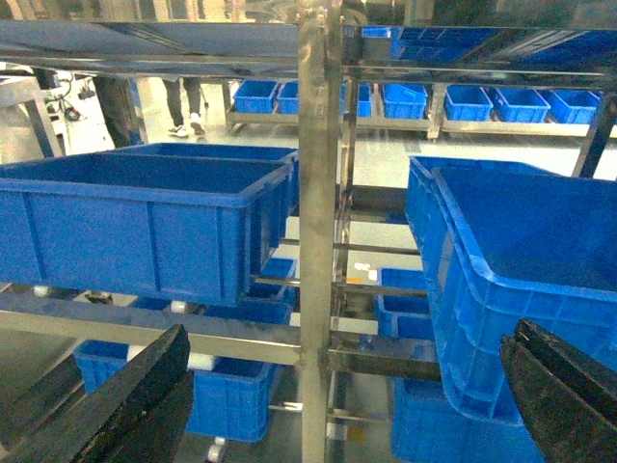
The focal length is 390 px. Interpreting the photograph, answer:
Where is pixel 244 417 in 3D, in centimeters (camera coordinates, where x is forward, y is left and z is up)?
(81.5, 15.4, -36.8)

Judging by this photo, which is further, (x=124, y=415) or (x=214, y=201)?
(x=214, y=201)

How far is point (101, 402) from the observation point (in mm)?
72

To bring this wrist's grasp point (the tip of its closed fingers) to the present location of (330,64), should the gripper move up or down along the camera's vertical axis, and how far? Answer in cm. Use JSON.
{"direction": "up", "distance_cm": 17.9}

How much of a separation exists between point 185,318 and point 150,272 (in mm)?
87

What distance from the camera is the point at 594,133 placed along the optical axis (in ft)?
3.307

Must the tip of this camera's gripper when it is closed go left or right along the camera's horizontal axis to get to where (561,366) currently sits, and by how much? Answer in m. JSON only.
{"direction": "right", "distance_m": 0.043}

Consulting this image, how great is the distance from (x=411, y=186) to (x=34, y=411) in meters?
1.045

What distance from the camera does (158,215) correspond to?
0.539 m

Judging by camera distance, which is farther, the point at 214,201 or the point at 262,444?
the point at 262,444

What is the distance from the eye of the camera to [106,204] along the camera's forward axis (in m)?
0.543

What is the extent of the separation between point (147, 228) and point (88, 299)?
7.42 inches

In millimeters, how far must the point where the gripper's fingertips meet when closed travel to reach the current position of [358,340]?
454

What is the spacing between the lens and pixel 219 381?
78.9 centimetres

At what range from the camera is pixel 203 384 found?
798mm

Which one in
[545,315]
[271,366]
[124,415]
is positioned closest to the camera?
[124,415]

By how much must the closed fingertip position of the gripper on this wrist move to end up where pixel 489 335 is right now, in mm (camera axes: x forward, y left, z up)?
(262, -152, -64)

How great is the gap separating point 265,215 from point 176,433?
0.586 m

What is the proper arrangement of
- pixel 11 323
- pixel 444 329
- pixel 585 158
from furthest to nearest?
1. pixel 585 158
2. pixel 11 323
3. pixel 444 329

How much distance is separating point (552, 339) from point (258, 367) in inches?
34.57

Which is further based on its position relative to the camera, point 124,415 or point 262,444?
point 262,444

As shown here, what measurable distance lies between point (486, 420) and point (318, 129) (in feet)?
1.092

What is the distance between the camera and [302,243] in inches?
17.20

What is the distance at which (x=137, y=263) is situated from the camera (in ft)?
1.882

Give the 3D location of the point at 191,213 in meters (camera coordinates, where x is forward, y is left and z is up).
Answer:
(0.530, 0.172, 0.040)

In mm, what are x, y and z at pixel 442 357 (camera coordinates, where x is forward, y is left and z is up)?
(451, -144, -134)

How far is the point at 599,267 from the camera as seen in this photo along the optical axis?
2.293 ft
